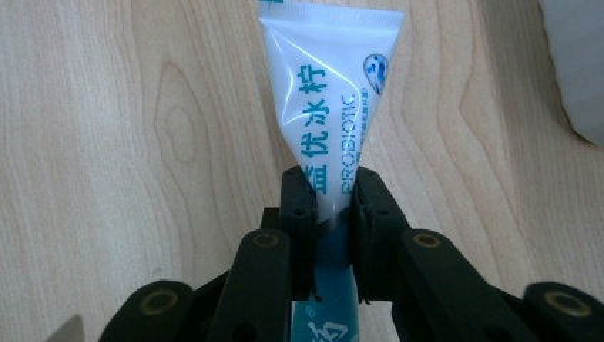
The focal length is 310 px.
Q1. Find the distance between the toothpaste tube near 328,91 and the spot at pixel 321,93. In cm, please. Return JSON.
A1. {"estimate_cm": 0.2}

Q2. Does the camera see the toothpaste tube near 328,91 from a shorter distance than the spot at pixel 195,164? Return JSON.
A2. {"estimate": true}

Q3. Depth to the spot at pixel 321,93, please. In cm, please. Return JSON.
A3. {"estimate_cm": 7.9}

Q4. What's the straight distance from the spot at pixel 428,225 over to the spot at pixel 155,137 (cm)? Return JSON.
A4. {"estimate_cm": 12.2}

